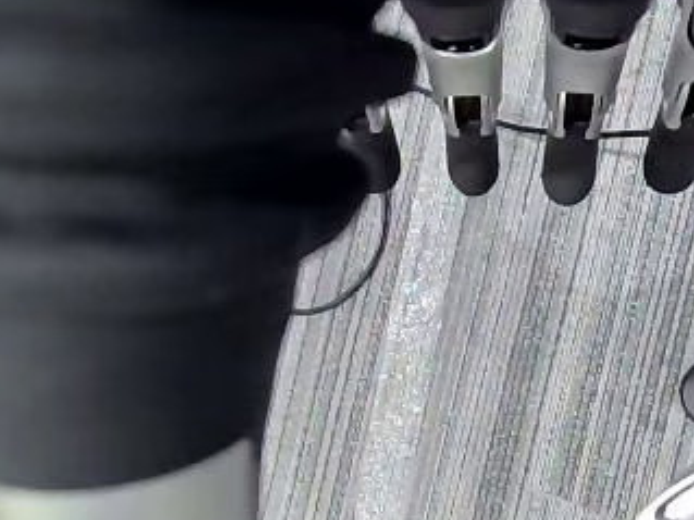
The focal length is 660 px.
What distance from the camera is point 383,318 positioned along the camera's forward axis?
656 millimetres

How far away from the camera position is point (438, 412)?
616 millimetres

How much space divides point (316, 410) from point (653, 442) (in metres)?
0.332

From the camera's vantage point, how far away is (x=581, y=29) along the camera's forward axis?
0.110 m

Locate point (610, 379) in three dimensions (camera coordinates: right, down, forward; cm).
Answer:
(23.0, 10.5, 54.3)

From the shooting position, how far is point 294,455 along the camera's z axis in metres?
0.689

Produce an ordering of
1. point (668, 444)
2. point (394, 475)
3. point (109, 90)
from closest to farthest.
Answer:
point (109, 90)
point (668, 444)
point (394, 475)

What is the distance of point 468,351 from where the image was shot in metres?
0.608

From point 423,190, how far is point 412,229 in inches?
1.59

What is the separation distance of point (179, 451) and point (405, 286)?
59.0cm

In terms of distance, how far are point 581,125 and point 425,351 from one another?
495mm

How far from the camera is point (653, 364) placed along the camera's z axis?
1.730 ft

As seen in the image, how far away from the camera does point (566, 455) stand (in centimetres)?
55.4

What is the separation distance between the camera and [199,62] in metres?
0.049

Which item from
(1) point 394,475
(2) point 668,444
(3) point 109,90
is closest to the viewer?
(3) point 109,90

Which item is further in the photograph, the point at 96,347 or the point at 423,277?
the point at 423,277

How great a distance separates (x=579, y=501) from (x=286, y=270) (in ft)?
1.862

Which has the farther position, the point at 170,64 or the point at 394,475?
the point at 394,475

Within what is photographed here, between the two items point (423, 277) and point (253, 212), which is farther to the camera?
point (423, 277)

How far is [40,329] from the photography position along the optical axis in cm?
5.5

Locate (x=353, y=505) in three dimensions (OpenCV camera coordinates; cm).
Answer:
(0.7, 24.5, 65.0)

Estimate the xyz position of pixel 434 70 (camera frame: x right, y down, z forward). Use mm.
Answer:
(19, -41, 143)

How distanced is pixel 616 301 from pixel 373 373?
248mm
